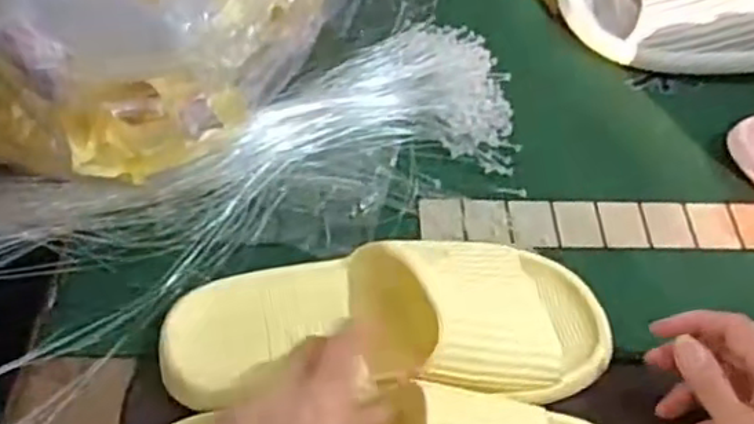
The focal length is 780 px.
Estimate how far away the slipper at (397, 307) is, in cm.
44.0
